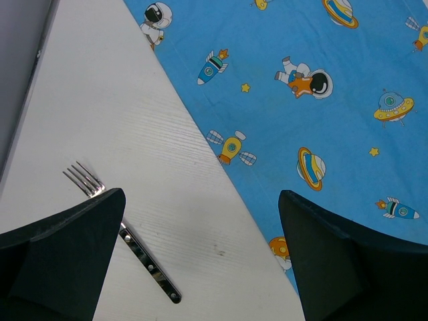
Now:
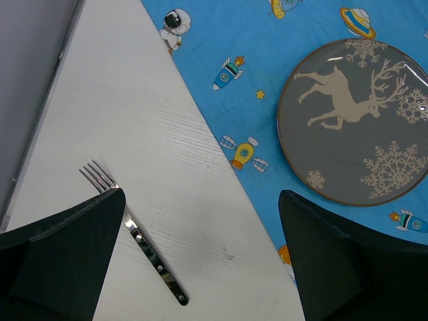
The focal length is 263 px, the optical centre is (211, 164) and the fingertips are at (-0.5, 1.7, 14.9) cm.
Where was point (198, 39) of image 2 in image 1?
[180, 32]
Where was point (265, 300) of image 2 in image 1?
[257, 294]
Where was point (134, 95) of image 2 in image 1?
[117, 93]
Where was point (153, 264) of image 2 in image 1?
[143, 263]
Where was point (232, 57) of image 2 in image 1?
[215, 51]
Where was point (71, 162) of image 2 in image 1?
[54, 165]
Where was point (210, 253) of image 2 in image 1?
[201, 250]
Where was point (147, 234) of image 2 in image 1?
[136, 233]
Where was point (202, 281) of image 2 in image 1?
[194, 279]
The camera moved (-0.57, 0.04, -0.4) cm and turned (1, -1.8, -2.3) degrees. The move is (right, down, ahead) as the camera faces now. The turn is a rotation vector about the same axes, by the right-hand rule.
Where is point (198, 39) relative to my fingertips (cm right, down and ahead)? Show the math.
Same point in image 1: (180, 32)
Lens distortion: small
Corrected for the turn = (180, 32) rotated by (-1, 1.8, 2.3) degrees = (194, 37)
Disparity in x = 194 - 198 = -4 px, too small to triangulate
Estimated depth ≈ 34.4 cm
Right of the camera ≈ -1.7 cm
Down from the camera ≈ -16.6 cm
Offset = (right, down, depth) - fingertips = (-1.7, -16.6, 34.4) - (-0.5, 1.7, 14.9) = (-1.2, -18.3, 19.5) cm
If I closed now, would that point be between the fingertips? no
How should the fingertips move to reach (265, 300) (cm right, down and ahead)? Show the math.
Same point in image 1: (257, 294)
Lens distortion: small
Corrected for the turn = (257, 294) rotated by (-1, 1.8, 2.3) degrees = (261, 302)
Disparity in x = 261 - 265 = -4 px, too small to triangulate
Estimated depth ≈ 33.2 cm
Right of the camera ≈ 6.9 cm
Down from the camera ≈ 17.4 cm
Offset = (right, down, depth) - fingertips = (6.9, 17.4, 33.2) - (-0.5, 1.7, 14.9) = (7.4, 15.7, 18.3) cm
If I closed now, would that point be between the fingertips? no
